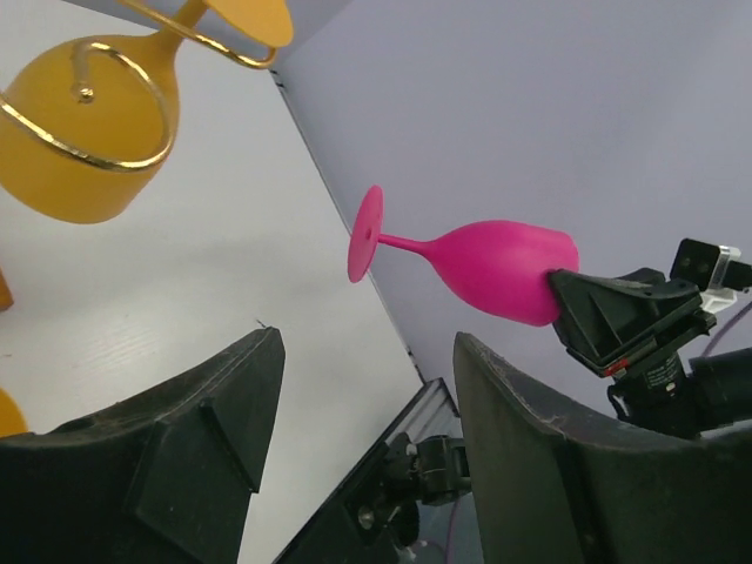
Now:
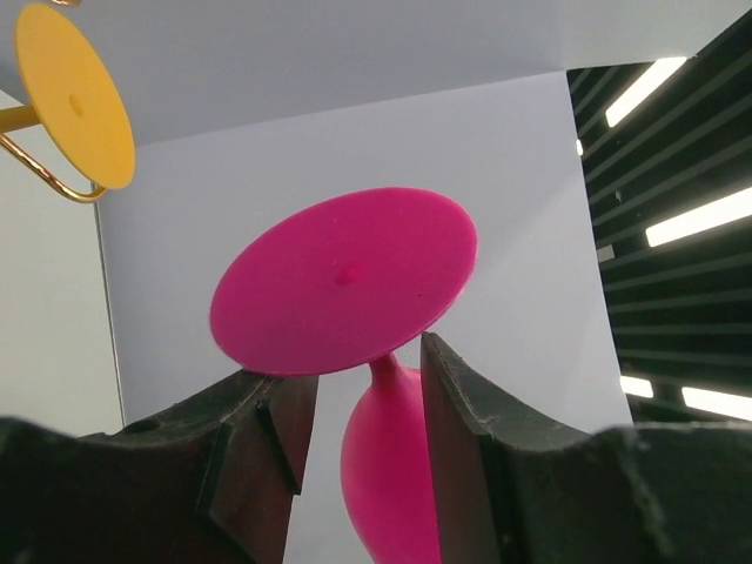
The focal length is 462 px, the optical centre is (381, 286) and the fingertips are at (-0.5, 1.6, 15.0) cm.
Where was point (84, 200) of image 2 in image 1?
[260, 66]
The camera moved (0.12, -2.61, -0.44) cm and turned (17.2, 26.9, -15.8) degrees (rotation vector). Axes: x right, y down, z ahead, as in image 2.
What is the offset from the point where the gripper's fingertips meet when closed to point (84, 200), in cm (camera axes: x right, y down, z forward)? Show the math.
Match in image 1: (260, 66)
Lens distortion: small
Corrected for the turn = (260, 66) rotated by (-17.2, -26.9, 15.8) degrees = (69, 131)
Shift in y = 131 - 200 = -69 px
Pixels from centre = 131 - 286 = -155 px
Depth = (focal length * move down - pixels from centre * move ahead) / shift = (462 * (-2.61) - (-155) * (-0.44)) / (-69) = (-1205.82 - 68.2) / (-69) = -1274.02 / (-69) = 18.5 cm
Right of the camera = (x - centre x) * depth / focal length = (84 - 381) * 18.5 / 462 = -11.9 cm
Down from the camera = (y - centre y) * depth / focal length = (200 - 286) * 18.5 / 462 = -3.4 cm
From the fingertips = (right, down, depth) - fingertips = (-11.9, -3.4, 18.5) - (-0.5, 1.6, 15.0) = (-11.4, -5.0, 3.5) cm
Between the fingers? no
